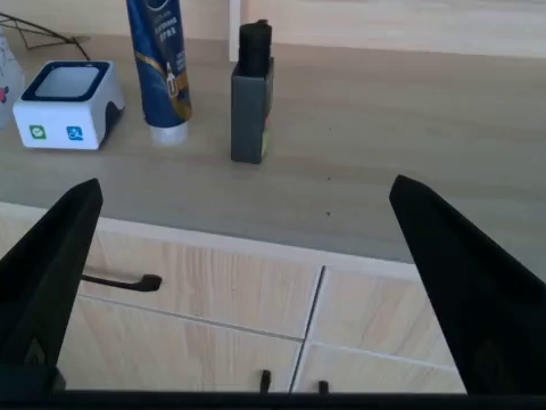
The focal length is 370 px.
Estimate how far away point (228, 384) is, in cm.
53.1
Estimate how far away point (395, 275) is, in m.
0.32
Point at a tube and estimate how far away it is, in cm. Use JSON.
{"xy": [159, 63], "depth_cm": 37.1}
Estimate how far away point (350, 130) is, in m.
0.46
